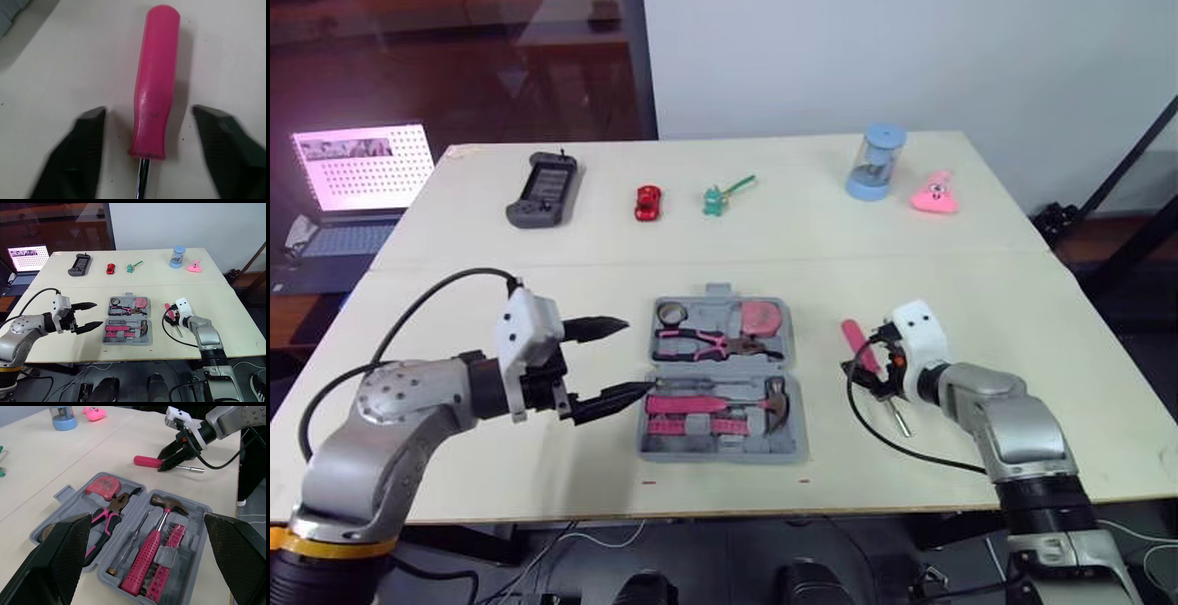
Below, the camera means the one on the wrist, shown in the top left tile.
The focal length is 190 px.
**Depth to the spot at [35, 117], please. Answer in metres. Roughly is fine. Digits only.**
0.10

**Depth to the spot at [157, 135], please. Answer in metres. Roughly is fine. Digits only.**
0.09

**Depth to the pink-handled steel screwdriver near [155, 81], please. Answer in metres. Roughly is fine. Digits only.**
0.09

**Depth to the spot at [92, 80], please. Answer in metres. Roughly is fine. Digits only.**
0.11

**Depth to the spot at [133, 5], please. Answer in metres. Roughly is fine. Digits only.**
0.12

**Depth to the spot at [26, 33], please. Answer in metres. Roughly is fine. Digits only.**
0.12

